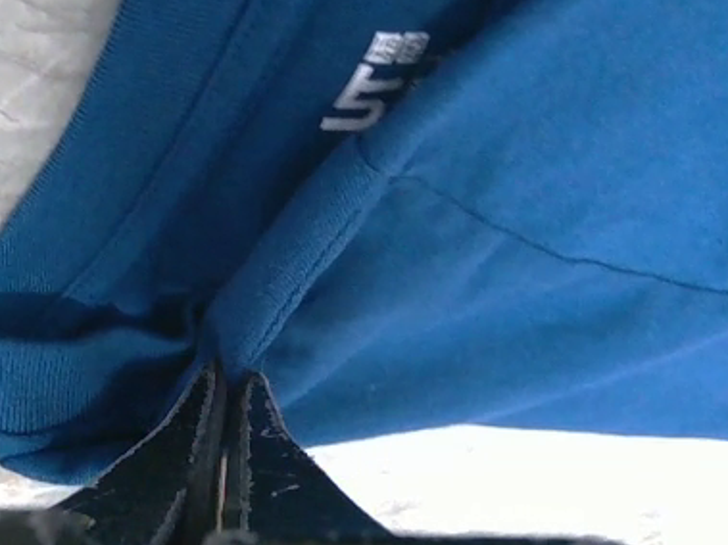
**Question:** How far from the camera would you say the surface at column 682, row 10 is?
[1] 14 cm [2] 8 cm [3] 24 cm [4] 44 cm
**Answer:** 1

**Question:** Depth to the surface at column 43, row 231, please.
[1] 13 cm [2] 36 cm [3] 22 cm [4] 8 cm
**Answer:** 1

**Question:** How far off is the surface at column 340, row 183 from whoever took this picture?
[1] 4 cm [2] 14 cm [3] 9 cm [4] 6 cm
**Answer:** 2

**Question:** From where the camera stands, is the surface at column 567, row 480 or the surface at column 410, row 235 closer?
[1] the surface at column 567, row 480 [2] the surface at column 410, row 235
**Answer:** 2

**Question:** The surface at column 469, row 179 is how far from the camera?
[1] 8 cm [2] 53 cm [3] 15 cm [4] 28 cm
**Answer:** 3

